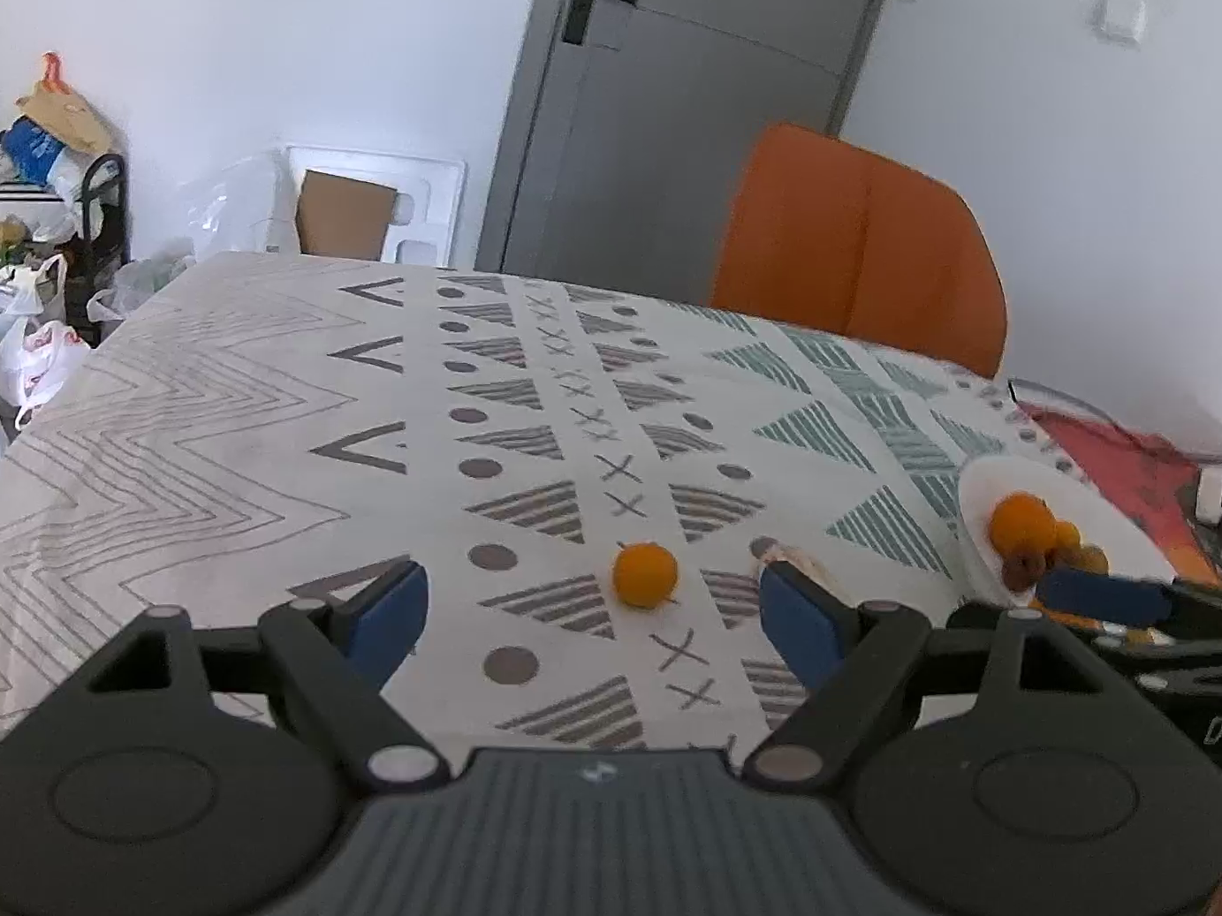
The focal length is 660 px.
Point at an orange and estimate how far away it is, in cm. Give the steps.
Location: (645, 569)
Edges: (612, 575), (678, 575)
Apparent size = 678 - 612 = 66 px
True size ≈ 2.5 cm
Depth = focal length * true size / apparent size = 660 * 2.5 / 66 = 25.0 cm
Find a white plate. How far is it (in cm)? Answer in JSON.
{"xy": [989, 478], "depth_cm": 34.1}
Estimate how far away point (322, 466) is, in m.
0.262
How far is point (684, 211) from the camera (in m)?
1.708
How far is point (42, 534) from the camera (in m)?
0.181
